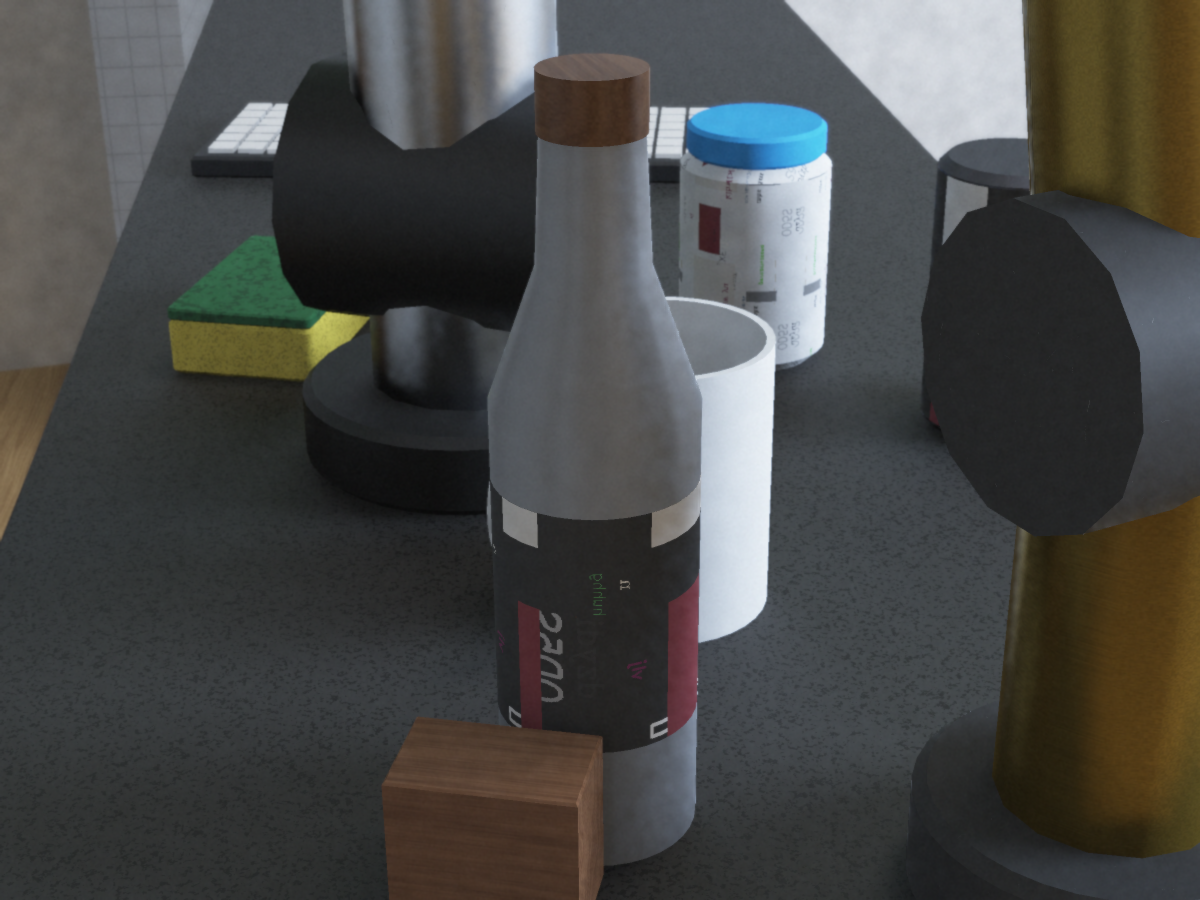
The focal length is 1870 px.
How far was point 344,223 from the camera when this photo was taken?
0.73 m

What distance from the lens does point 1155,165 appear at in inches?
16.89

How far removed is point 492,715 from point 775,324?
1.033 ft

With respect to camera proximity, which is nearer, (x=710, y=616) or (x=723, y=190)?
(x=710, y=616)

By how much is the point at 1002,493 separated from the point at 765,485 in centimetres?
20.2

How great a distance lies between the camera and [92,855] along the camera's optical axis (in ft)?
1.83

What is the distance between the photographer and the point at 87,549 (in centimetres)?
73.5

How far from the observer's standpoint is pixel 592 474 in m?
0.50

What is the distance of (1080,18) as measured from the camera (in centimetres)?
43.0

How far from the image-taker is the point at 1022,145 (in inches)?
31.67

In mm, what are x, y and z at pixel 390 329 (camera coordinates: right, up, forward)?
(-86, 49, 765)

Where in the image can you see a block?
[494,813]

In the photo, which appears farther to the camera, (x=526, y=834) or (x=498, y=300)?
(x=498, y=300)

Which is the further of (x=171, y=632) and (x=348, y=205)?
(x=348, y=205)

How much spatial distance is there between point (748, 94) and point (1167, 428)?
0.98 m

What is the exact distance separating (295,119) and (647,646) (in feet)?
1.03

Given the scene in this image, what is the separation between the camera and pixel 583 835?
509 millimetres

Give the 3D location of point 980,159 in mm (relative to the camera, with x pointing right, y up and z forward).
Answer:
(160, 122, 786)

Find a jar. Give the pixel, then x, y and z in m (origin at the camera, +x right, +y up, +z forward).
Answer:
(758,219), at (0.073, 0.105, 0.855)
